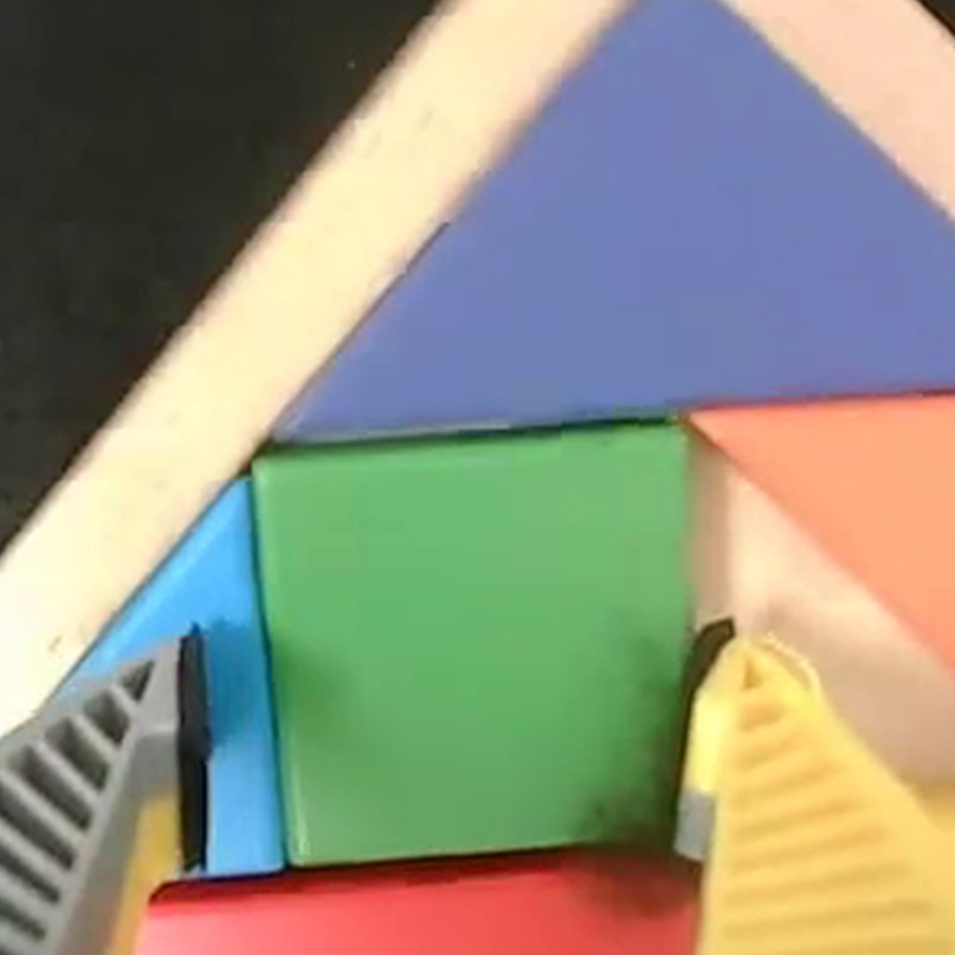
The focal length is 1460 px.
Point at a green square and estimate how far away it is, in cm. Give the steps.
Location: (479, 595)
Endpoints: (272, 659), (687, 629)
Size in the image = sqrt((687 - 272)**2 + (659 - 629)**2) = 416 px
Physical size ~ 3.7 cm
Depth = focal length * physical size / size in the image = 1460 * 3.7 / 416 = 13.0 cm
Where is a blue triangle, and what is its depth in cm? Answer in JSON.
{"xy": [685, 240], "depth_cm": 12.4}
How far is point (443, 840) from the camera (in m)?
0.14
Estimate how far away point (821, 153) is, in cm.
12.1
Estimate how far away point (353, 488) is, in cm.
12.9
